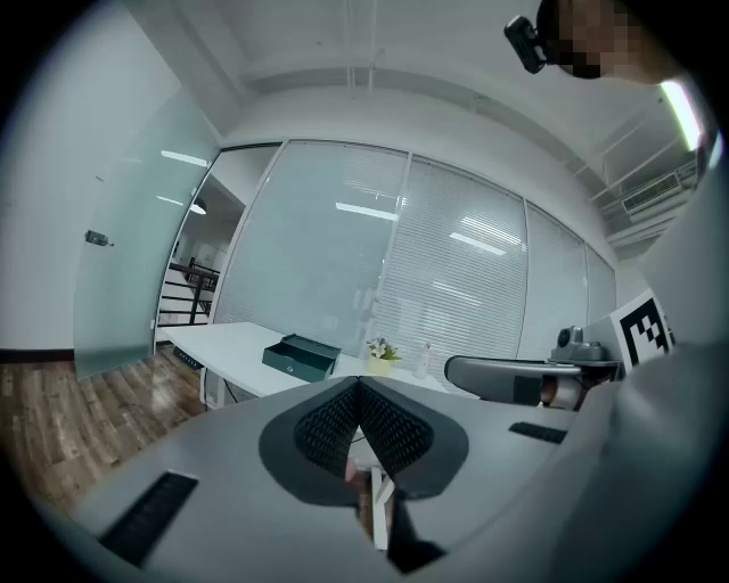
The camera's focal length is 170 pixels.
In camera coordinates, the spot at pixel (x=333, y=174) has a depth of 1211 millimetres.
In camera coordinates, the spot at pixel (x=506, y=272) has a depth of 1110 millimetres.
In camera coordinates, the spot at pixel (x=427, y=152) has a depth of 1248 millimetres.
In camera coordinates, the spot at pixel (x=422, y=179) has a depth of 1211 millimetres.
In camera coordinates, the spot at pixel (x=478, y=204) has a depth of 1185 millimetres.
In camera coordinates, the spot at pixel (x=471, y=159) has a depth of 1251 millimetres.
